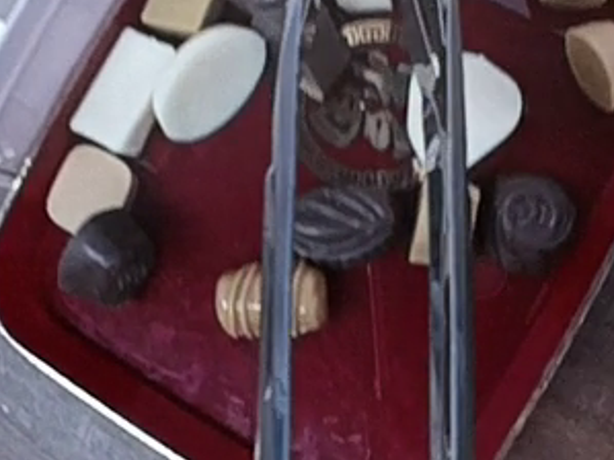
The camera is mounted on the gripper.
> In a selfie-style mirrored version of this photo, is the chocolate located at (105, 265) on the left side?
no
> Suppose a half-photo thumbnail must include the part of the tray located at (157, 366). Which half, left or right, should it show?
left
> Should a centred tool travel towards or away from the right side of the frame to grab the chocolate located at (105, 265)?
away from
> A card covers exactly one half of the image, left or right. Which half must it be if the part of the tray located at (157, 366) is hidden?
left
